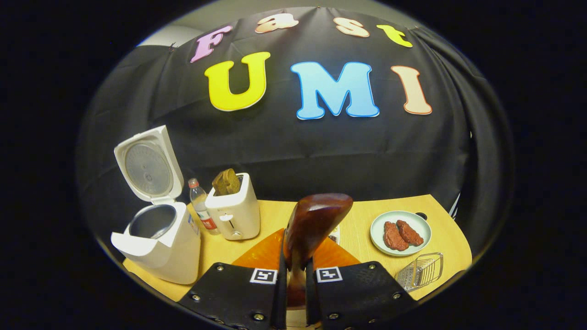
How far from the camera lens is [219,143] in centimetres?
62.7

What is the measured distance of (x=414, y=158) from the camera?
0.526 m

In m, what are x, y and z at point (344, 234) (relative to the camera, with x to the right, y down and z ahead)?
(0.146, 0.220, 0.380)

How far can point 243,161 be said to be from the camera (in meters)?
0.654

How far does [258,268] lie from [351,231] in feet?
1.301

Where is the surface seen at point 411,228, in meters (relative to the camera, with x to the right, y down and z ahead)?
(0.350, 0.205, 0.308)

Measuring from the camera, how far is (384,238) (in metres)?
0.314

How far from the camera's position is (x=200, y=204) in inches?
13.66

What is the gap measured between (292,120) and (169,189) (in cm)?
53.1

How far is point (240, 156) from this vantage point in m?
0.646

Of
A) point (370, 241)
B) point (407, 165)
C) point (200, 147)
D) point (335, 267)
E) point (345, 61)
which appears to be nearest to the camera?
point (335, 267)

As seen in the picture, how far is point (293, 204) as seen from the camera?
1.878 ft

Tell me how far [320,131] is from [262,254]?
561mm

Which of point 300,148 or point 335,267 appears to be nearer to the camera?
point 335,267

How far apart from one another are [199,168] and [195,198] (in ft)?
1.342

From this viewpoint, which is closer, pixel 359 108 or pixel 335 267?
pixel 335 267

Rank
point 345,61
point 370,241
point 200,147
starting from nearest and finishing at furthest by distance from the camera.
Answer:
point 370,241 < point 345,61 < point 200,147

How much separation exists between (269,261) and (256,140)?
59.2 cm

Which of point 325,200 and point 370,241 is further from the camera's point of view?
point 370,241

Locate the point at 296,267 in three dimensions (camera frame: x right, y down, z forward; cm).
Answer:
(0.1, 8.0, 8.2)

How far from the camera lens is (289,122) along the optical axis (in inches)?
22.79

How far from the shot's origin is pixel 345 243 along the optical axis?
1.131 ft

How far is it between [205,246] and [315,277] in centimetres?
45.2
